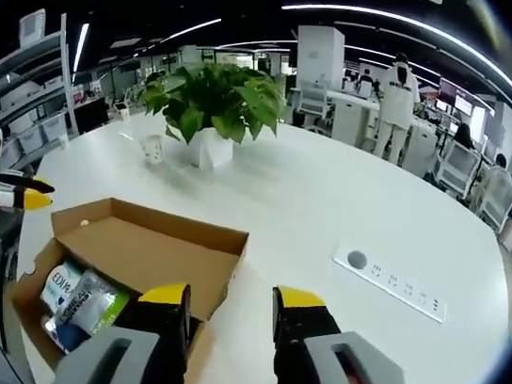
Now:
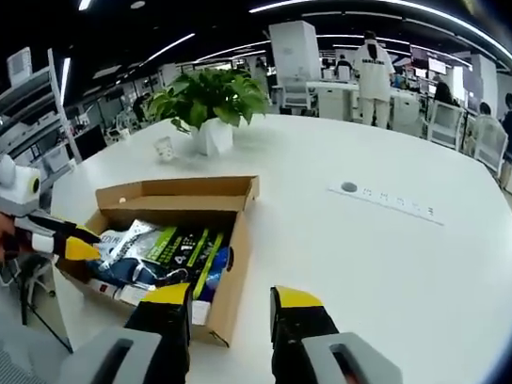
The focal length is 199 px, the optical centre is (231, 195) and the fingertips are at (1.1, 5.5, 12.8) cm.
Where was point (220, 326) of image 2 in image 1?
out of view
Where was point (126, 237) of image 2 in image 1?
[79, 288]
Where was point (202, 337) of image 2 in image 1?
out of view
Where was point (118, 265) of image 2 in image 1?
[63, 332]
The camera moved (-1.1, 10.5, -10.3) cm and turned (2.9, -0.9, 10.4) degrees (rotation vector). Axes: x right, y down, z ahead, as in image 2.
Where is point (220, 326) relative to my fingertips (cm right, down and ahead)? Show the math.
In image 1: out of view, so can't triangulate
Estimated depth ≈ 16.2 cm
Right of the camera ≈ -1.0 cm
Down from the camera ≈ 12.6 cm
Offset = (right, down, depth) − fingertips = (-1.0, 12.6, 16.2) − (1.1, 5.5, 12.8) = (-2.1, 7.1, 3.4) cm
Between the fingers? no
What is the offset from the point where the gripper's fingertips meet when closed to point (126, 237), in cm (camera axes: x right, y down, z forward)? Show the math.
In image 1: (79, 288)
Lens distortion: too large to triangulate
Estimated depth ≈ 28.4 cm
Right of the camera ≈ -16.9 cm
Down from the camera ≈ 6.9 cm
Offset = (right, down, depth) − fingertips = (-16.9, 6.9, 28.4) − (1.1, 5.5, 12.8) = (-18.0, 1.4, 15.6) cm
Between the fingers? no
